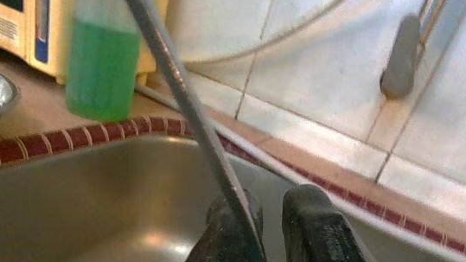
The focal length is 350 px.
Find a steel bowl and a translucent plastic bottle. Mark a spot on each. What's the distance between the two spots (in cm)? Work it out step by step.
Steel bowl: pixel (0, 93), depth: about 25.4 cm
Translucent plastic bottle: pixel (105, 35), depth: about 28.4 cm
Difference across the image: about 8.6 cm
Depth difference = 28.4 - 25.4 = 3.0 cm
Straight-line distance = sqrt(difference across the image^2 + depth difference^2) = sqrt(8.6^2 + 3.0^2) = 9.1 cm
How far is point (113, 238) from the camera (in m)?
0.361
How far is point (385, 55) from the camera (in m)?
0.362
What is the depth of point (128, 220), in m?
0.370
